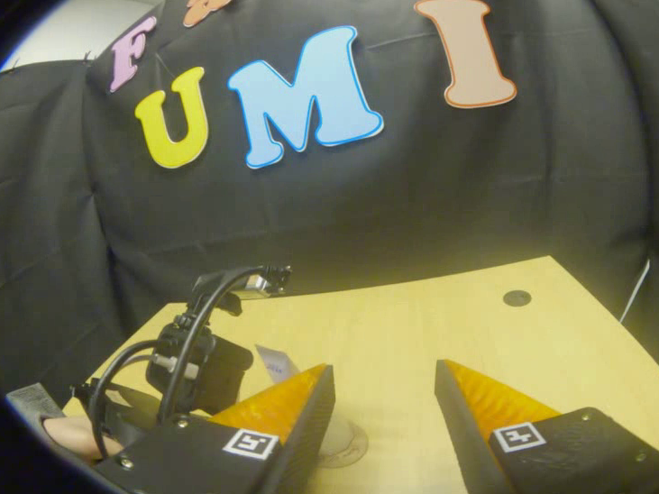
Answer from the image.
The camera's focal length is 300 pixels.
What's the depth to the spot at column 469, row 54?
Around 40.3 cm.
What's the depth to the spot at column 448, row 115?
Around 47.8 cm.
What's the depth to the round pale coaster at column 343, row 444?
Around 28.6 cm.
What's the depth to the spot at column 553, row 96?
Around 37.6 cm.
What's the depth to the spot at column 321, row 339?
Around 53.6 cm.
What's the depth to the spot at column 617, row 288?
Around 44.2 cm.
